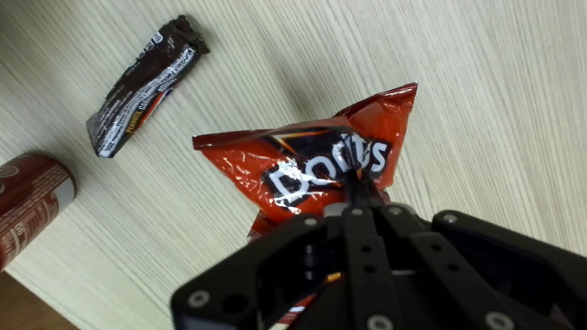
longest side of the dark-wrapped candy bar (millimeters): 118
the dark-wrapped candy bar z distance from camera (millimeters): 246
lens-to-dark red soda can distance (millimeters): 245
